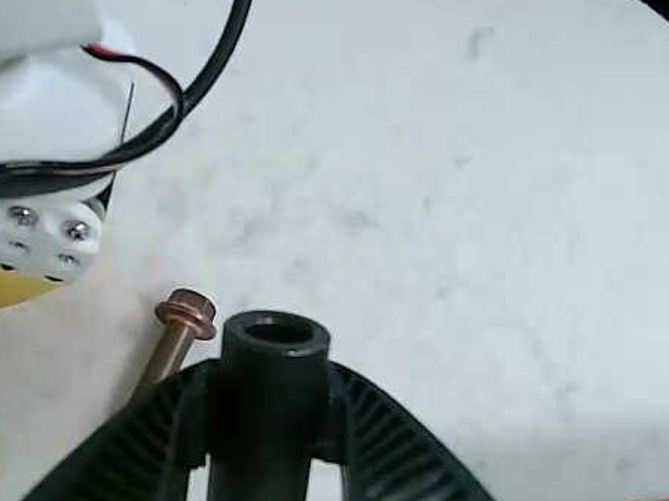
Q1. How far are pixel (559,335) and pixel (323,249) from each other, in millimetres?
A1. 104mm

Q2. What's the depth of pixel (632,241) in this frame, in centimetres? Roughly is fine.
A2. 32cm

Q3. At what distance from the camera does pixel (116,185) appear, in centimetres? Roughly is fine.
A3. 25cm

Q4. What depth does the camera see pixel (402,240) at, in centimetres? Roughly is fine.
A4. 28cm

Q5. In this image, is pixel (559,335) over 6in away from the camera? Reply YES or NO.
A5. YES

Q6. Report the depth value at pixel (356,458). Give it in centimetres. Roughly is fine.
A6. 10cm

